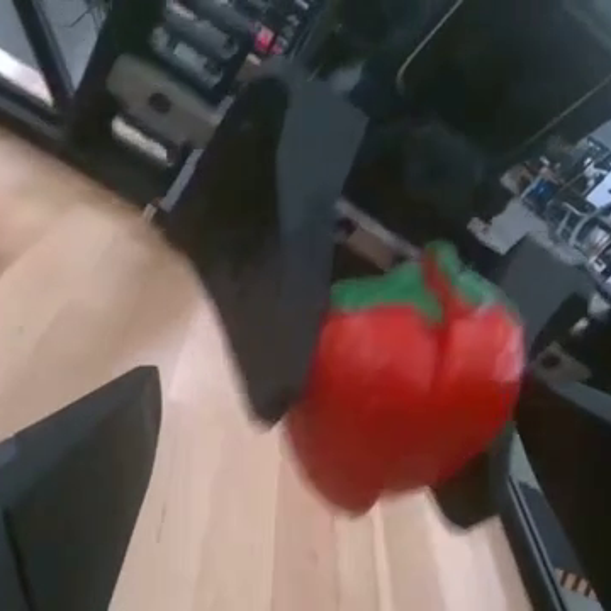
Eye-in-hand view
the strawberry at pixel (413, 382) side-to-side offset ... Right: 1.4 cm
